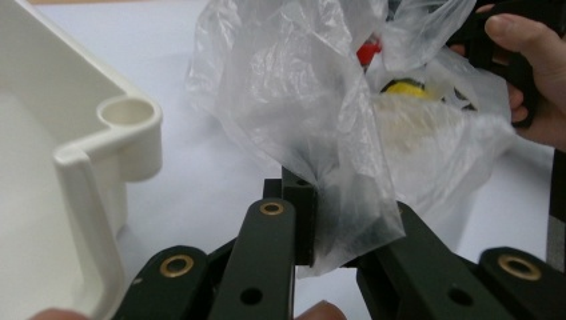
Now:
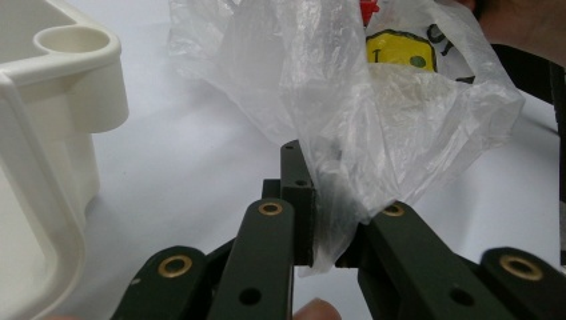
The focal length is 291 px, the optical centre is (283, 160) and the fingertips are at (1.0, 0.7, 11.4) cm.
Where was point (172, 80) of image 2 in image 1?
[188, 111]
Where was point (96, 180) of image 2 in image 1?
[126, 212]
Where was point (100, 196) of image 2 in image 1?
[128, 225]
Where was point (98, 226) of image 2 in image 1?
[125, 252]
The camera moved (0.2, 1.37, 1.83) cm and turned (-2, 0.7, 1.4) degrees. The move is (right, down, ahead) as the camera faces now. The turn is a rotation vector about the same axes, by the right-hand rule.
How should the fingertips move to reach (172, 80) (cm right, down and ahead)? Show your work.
In image 1: (188, 111)
Lens distortion: small
Corrected for the turn = (188, 111) rotated by (2, -0.7, -1.4) degrees = (182, 103)
Disparity in y = 103 − 80 = 23 px
Pixels from centre = 103 − 160 = -57 px
Depth = (focal length × move down − pixels from centre × move ahead) / disparity = (291 × 1.37 − (-57) × 1.83) / 23 = (398.67 − (-104.31)) / 23 = 502.98 / 23 = 21.9 cm
Right of the camera = (x − centre x) × depth / focal length = (172 − 283) × 21.9 / 291 = -8.4 cm
Down from the camera = (y − centre y) × depth / focal length = (80 − 160) × 21.9 / 291 = -6.0 cm
Offset = (right, down, depth) − fingertips = (-8.4, -6.0, 21.9) − (1.0, 0.7, 11.4) = (-9.4, -6.7, 10.5) cm
If I closed now, would that point be between the fingertips? no
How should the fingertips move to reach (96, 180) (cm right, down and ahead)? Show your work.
In image 1: (126, 212)
Lens distortion: small
Corrected for the turn = (126, 212) rotated by (2, -0.7, -1.4) degrees = (124, 206)
Disparity in x = 124 − 96 = 28 px
Pixels from centre = 124 − 283 = -159 px
Depth = (focal length × move right − pixels from centre × move ahead) / disparity = (291 × 0.2 − (-159) × 1.83) / 28 = (58.2 − (-290.97)) / 28 = 349.17 / 28 = 12.5 cm
Right of the camera = (x − centre x) × depth / focal length = (96 − 283) × 12.5 / 291 = -8.0 cm
Down from the camera = (y − centre y) × depth / focal length = (180 − 160) × 12.5 / 291 = 0.9 cm
Offset = (right, down, depth) − fingertips = (-8.0, 0.9, 12.5) − (1.0, 0.7, 11.4) = (-9.0, 0.2, 1.1) cm
If I closed now, would that point be between the fingertips? no
